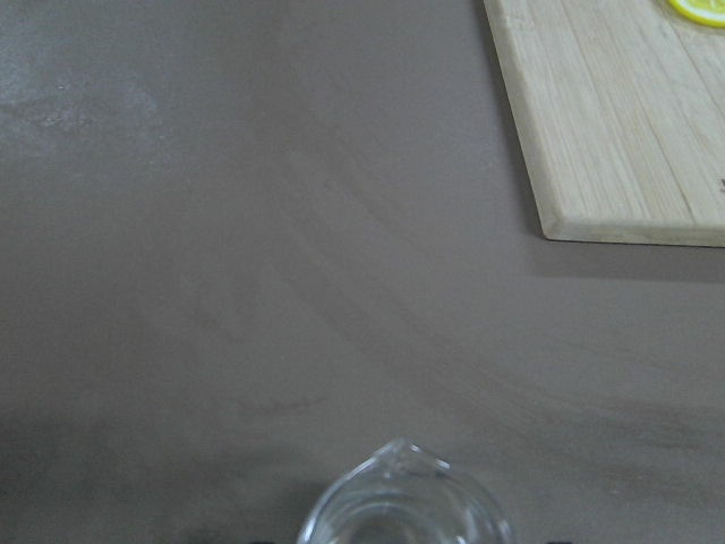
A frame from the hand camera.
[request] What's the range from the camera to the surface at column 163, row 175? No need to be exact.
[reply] ~24 cm.
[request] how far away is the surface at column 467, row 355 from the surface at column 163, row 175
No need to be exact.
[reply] ~16 cm.
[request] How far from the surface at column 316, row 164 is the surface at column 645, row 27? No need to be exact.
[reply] ~22 cm.
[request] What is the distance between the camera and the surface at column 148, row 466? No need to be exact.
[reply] ~17 cm.
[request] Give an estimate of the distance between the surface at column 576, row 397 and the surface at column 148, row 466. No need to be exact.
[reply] ~16 cm.
